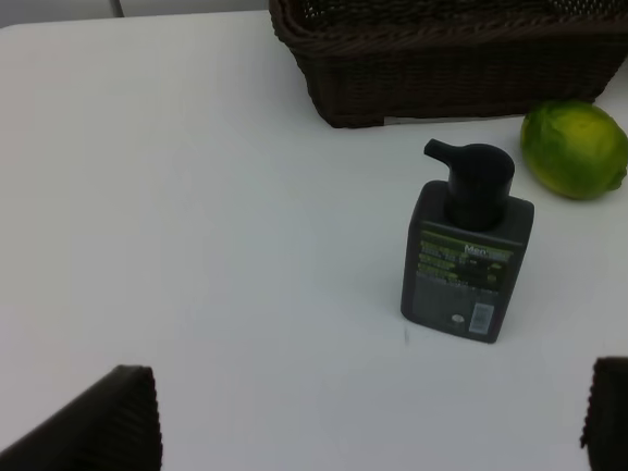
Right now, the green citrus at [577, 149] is 37.7 centimeters from the gripper tips.
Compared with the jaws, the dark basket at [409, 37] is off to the right.
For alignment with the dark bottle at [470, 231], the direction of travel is right.
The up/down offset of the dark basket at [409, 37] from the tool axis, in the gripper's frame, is 1.4 centimeters up.
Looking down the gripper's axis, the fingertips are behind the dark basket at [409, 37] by 36.8 centimeters.
